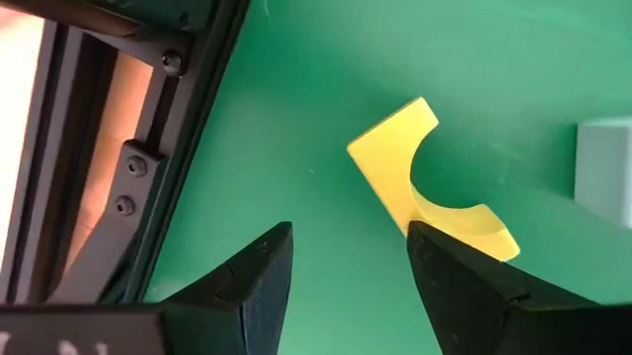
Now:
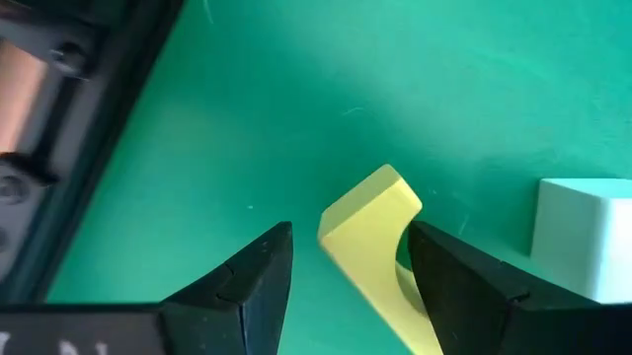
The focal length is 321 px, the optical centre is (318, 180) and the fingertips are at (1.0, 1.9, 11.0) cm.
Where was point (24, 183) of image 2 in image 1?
[144, 161]
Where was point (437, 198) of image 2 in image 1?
[478, 151]
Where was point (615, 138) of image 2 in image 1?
out of view
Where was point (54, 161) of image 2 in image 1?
[163, 142]
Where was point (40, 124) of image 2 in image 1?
[152, 115]
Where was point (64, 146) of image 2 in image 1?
[169, 130]
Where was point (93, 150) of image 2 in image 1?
[188, 132]
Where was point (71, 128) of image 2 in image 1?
[172, 116]
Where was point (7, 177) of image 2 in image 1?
[133, 156]
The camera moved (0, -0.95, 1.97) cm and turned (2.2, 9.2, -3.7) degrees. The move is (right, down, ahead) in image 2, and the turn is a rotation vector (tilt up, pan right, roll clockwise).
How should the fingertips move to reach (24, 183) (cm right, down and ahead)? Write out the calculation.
Match in image 1: (144, 161)
Lens distortion: small
With the camera's turn undone = (144, 161) rotated by (-2.2, -9.2, 3.7) degrees = (72, 158)
Disparity in x = 72 - 24 = 48 px
Pixels from centre = 72 - 318 = -246 px
Depth = (focal length * move right - pixels from centre * move ahead) / disparity = (321 * 0 - (-246) * 1.97) / 48 = (0 - (-484.62)) / 48 = 484.62 / 48 = 10.1 cm
Right of the camera = (x - centre x) * depth / focal length = (24 - 318) * 10.1 / 321 = -9.3 cm
Down from the camera = (y - centre y) * depth / focal length = (183 - 180) * 10.1 / 321 = 0.1 cm
Offset = (right, down, depth) - fingertips = (-9.3, 0.1, 10.1) - (1.0, 1.9, 11.0) = (-10.3, -1.8, -0.9) cm
Would closing now pinch that exact spot? no
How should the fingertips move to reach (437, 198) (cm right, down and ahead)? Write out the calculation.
Match in image 1: (478, 151)
Lens distortion: small
With the camera's turn undone = (478, 151) rotated by (-2.2, -9.2, 3.7) degrees = (419, 173)
Disparity in y = 173 - 198 = -25 px
Pixels from centre = 173 - 180 = -7 px
Depth = (focal length * move down - pixels from centre * move ahead) / disparity = (321 * (-0.95) - (-7) * 1.97) / (-25) = (-304.95 - (-13.79)) / (-25) = -291.16 / (-25) = 11.6 cm
Right of the camera = (x - centre x) * depth / focal length = (437 - 318) * 11.6 / 321 = 4.3 cm
Down from the camera = (y - centre y) * depth / focal length = (198 - 180) * 11.6 / 321 = 0.7 cm
Offset = (right, down, depth) - fingertips = (4.3, 0.7, 11.6) - (1.0, 1.9, 11.0) = (3.3, -1.2, 0.6) cm
Would closing now pinch that exact spot? maybe
